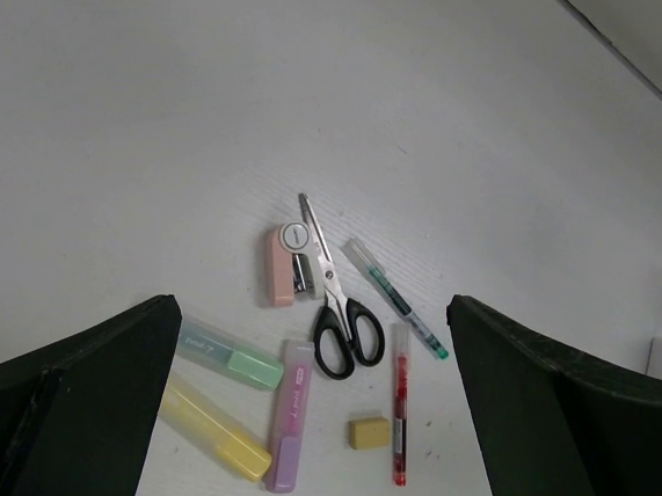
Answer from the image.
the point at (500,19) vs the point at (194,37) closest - the point at (194,37)
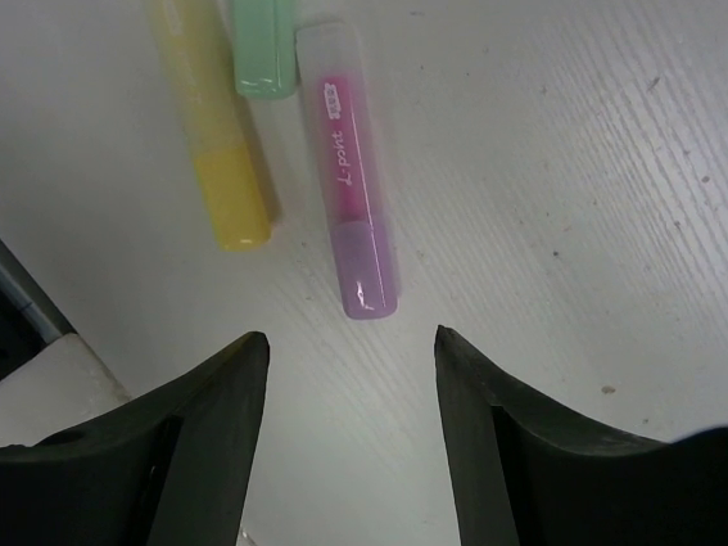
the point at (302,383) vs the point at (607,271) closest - the point at (607,271)
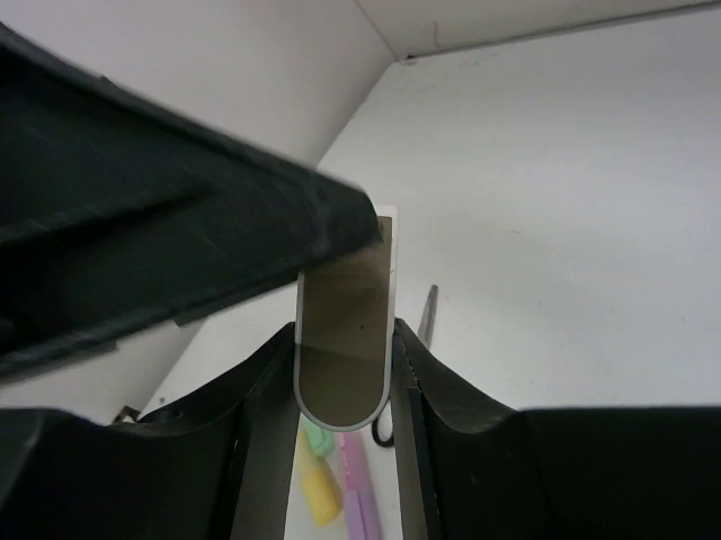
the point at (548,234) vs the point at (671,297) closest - the point at (671,297)
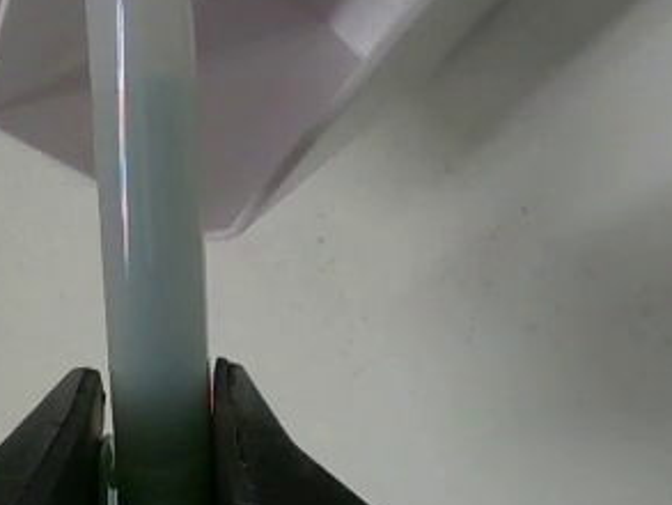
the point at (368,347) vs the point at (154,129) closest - the point at (154,129)
